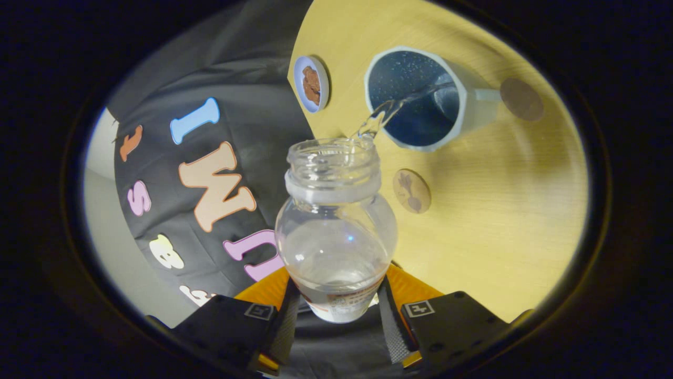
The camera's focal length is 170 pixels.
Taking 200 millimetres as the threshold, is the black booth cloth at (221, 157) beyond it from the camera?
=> Yes.
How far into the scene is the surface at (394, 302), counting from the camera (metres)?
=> 0.078 metres.
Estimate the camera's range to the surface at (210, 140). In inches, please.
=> 21.8 inches.
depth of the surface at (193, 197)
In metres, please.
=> 0.556 metres.
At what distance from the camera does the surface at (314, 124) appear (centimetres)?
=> 54.6 centimetres.
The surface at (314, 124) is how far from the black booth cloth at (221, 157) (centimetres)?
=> 42.8 centimetres.
